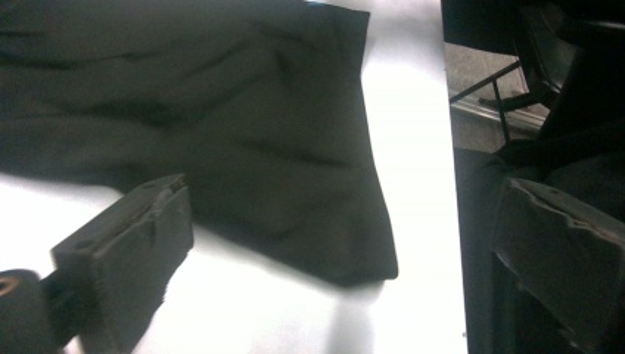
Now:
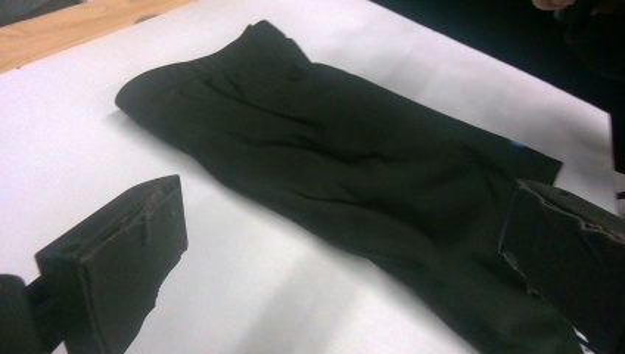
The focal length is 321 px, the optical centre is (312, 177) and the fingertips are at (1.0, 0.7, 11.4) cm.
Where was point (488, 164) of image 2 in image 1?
[279, 33]
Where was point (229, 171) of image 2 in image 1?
out of view
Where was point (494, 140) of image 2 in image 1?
[285, 5]
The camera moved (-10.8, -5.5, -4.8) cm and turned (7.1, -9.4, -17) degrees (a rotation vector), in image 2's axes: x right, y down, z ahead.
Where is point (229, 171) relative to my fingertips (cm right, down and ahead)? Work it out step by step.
In image 1: out of view, so can't triangulate
Depth by eye ≈ 23.1 cm
Right of the camera = (x - centre x) · depth / focal length = (229 - 312) · 23.1 / 321 = -6.0 cm
Down from the camera = (y - centre y) · depth / focal length = (171 - 177) · 23.1 / 321 = -0.4 cm
From the fingertips = (right, down, depth) - fingertips = (-6.0, -0.4, 23.1) - (1.0, 0.7, 11.4) = (-7.0, -1.1, 11.7) cm
Between the fingers? no
